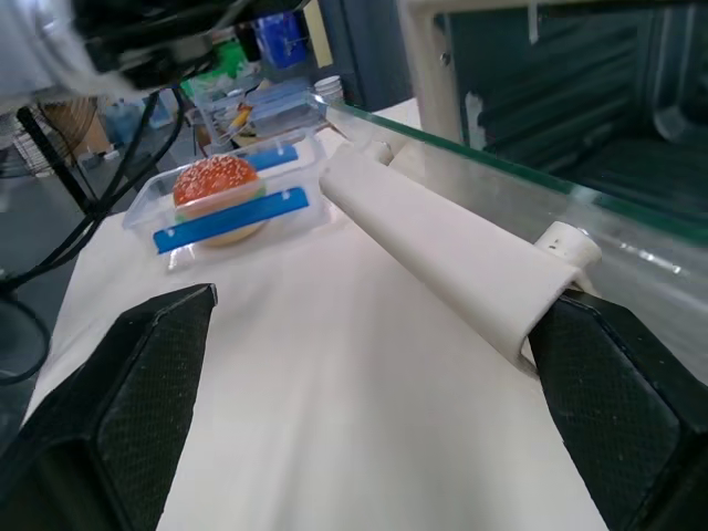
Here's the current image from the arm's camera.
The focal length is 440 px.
Work out how far pixel [425, 71] is from the camera's viewpoint. Answer in metres. Just the number.
0.248
I need to know if pixel [110, 377] is closer than 0.12 m to the camera. (yes/no)
Yes.
what is distance between pixel [427, 48] and pixel [110, 377]
Answer in metres. Just the number.
0.237
What's the camera's distance to pixel [636, 385], in metres? Just the number.
0.062
Find the depth of pixel [656, 141]. Answer in metres. Just the number.
0.305
